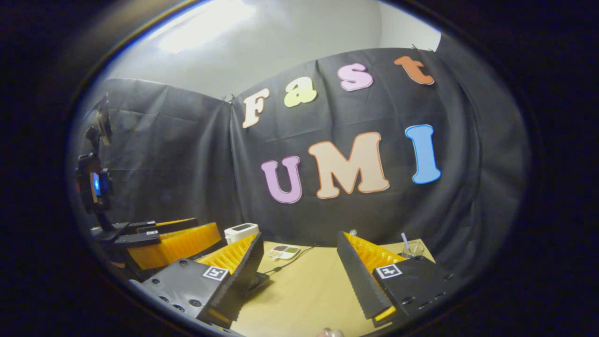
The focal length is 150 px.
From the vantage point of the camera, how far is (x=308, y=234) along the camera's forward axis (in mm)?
823

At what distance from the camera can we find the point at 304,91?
31.48 inches

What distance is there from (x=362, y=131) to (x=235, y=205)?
99.8 cm

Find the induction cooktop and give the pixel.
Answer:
[258, 282]

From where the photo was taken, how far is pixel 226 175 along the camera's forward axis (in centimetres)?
101.9

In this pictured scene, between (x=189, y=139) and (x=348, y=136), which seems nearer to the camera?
(x=348, y=136)

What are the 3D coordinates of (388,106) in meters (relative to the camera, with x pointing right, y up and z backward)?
(0.435, 0.373, -0.579)

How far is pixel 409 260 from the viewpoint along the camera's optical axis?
0.203 feet

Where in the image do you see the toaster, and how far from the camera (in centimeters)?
[240,231], 73.6 centimeters

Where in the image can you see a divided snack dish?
(283, 252)

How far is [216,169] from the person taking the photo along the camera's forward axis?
0.94 m

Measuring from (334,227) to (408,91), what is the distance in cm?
92.5

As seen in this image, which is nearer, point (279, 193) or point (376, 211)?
point (376, 211)

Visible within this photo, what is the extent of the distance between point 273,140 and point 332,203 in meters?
0.55

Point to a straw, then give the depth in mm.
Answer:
(404,238), 450 mm

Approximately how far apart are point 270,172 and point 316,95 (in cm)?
60.0

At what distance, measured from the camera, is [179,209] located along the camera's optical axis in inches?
27.28

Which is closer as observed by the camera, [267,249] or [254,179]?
[267,249]

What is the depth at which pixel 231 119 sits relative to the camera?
44.37 inches

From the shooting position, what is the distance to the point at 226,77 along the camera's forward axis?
107.2 cm

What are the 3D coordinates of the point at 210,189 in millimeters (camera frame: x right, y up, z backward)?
(-586, -127, -854)
